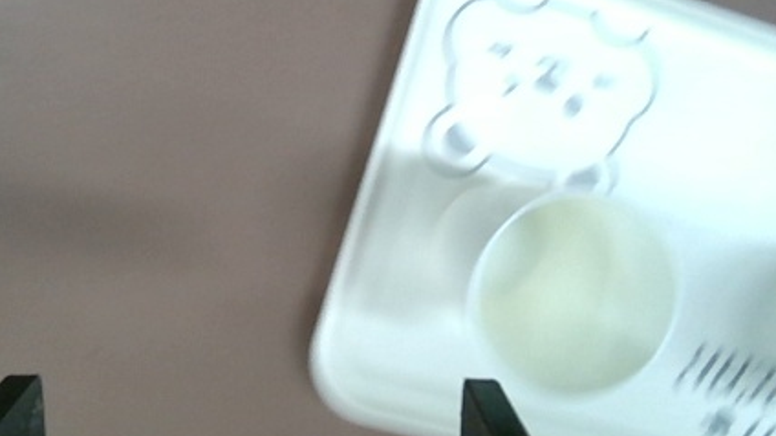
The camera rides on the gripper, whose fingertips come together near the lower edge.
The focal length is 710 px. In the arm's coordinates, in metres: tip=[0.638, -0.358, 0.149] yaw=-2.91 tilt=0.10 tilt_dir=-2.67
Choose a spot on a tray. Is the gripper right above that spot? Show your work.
Tray: at (731, 107)
Spot straight below the gripper: (241, 266)
Offset right in the image ≈ 0.229 m
Offset up in the image ≈ 0.066 m
Image right, in the arm's axes = (cos(yaw), sin(yaw)) = (cos(-2.91), sin(-2.91)) = (-0.973, -0.230)
Image up, in the arm's axes = (-sin(yaw), cos(yaw)) = (0.230, -0.973)
Move = offset right × image right + offset up × image up = 0.229 × (-0.973, -0.230) + 0.066 × (0.230, -0.973) = (-0.208, -0.117) m
New position = tip + move = (0.638, -0.358) + (-0.208, -0.117) = (0.430, -0.475) m
Length of the move = √((-0.208)² + (-0.117)²) = 0.239 m
Lined up (within 0.02 m)? 0.239 ≥ 0.02, so no
